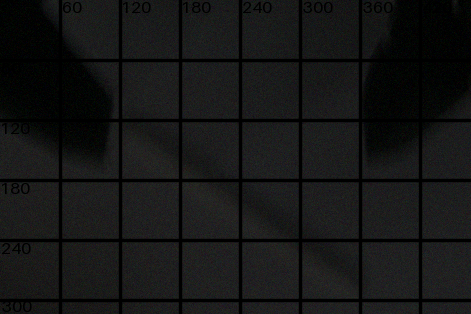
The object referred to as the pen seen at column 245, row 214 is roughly 6 inches long.
